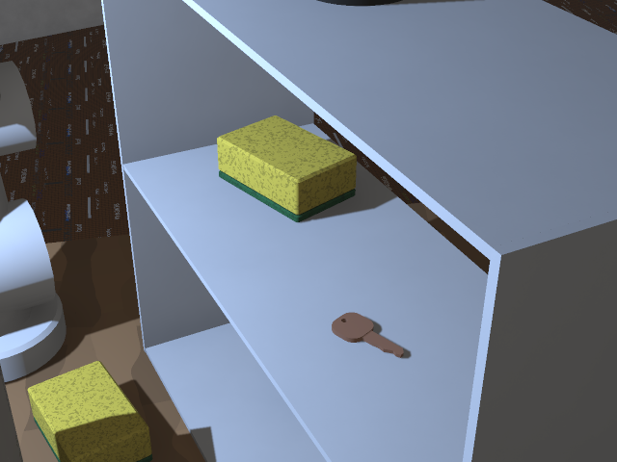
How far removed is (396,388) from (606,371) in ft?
0.623

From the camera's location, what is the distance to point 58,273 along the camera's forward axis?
97.7 centimetres

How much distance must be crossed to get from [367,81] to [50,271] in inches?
19.32

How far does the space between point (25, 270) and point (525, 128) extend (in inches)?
21.84

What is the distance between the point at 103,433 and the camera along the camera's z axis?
0.726 m

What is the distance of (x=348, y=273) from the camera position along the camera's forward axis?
0.626 m

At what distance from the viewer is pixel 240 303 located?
59.7cm

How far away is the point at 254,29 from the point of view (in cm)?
46.4

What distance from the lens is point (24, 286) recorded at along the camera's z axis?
80.7 centimetres

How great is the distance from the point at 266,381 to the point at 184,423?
0.084 meters

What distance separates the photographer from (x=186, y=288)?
2.796ft

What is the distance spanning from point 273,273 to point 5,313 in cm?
32.3

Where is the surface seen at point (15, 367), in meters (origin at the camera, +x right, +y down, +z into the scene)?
(-0.264, 0.123, 0.825)

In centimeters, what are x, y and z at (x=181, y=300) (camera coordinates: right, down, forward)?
(-12.0, 6.6, 85.7)

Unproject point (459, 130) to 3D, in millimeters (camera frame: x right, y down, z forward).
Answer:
(62, -41, 368)

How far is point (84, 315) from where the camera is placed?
0.916 meters

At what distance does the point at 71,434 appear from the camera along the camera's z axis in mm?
725

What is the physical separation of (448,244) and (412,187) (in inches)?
13.06
